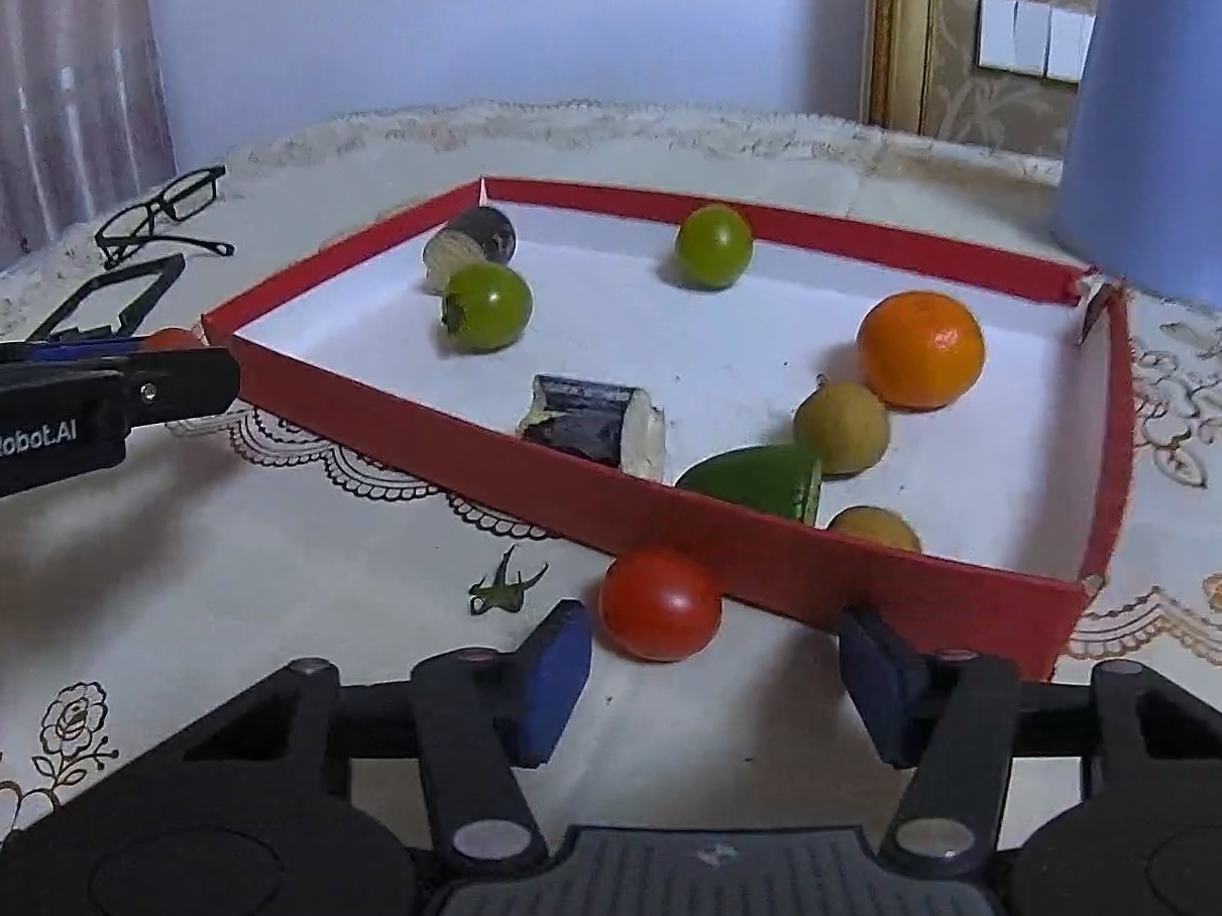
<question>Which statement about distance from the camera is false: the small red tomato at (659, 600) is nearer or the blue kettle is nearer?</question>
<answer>The blue kettle is nearer</answer>
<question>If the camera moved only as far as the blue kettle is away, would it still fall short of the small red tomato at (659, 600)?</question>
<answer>No</answer>
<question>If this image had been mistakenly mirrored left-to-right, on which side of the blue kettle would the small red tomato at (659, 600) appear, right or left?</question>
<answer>Right</answer>
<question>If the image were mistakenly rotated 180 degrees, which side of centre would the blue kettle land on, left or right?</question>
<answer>Left</answer>
